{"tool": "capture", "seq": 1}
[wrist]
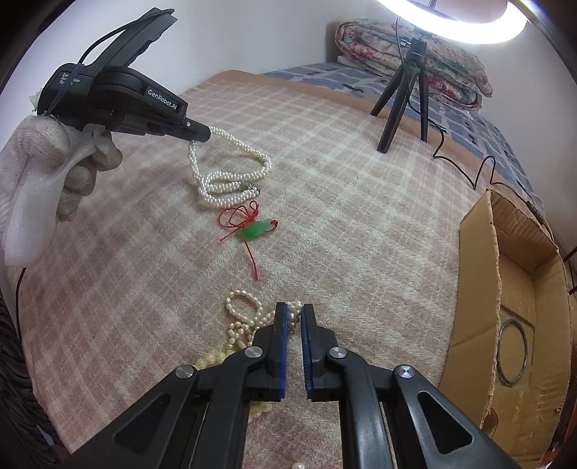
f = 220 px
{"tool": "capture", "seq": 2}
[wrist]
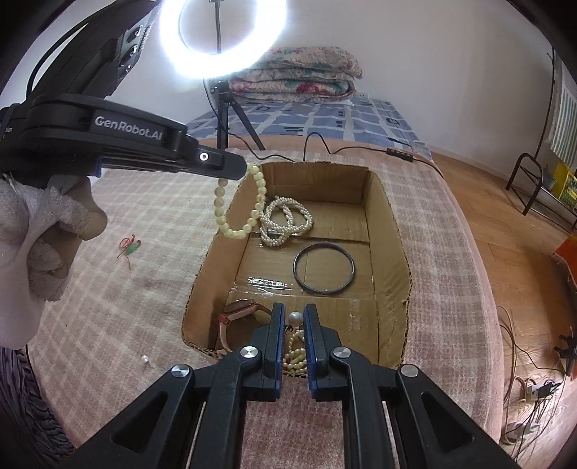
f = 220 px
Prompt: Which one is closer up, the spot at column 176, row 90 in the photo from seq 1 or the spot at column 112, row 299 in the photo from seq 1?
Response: spot at column 112, row 299 in the photo from seq 1

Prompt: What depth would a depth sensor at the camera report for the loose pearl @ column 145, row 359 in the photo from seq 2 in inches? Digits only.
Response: 7.0

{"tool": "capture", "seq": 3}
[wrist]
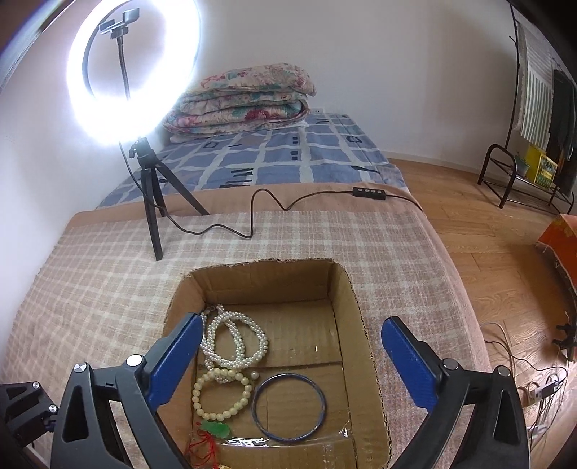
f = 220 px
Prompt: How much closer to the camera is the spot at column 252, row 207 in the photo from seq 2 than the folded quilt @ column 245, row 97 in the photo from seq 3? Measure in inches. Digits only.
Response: 20.0

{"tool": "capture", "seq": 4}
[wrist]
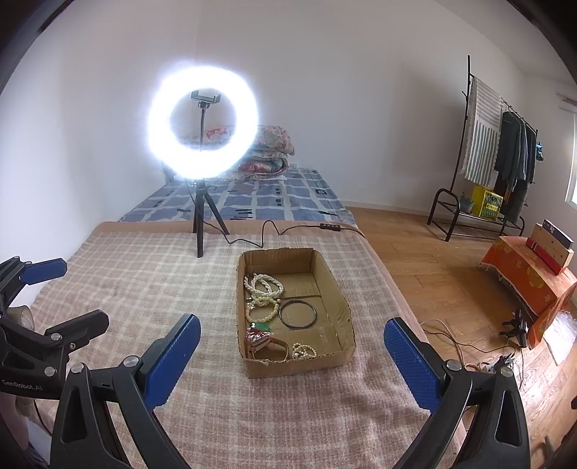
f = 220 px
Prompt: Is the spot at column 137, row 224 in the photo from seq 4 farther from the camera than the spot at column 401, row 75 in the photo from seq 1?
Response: Yes

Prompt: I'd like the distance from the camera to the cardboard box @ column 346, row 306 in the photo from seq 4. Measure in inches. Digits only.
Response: 13.8

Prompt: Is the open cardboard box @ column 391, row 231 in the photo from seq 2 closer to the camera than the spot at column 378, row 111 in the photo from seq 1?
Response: Yes

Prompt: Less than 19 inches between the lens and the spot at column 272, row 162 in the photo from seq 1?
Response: Yes

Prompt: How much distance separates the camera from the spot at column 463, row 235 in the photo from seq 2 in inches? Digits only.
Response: 10.3

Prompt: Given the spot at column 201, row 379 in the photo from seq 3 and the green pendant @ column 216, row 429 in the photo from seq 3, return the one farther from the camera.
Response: spot at column 201, row 379 in the photo from seq 3

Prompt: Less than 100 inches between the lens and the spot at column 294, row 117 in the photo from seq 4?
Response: Yes

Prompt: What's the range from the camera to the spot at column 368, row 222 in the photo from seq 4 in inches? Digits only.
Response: 65.4

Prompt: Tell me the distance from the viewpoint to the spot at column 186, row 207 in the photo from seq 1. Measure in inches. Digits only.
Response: 7.8

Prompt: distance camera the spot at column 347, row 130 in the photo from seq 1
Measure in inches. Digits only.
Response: 11.7

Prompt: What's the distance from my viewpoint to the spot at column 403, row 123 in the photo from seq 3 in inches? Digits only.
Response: 47.7

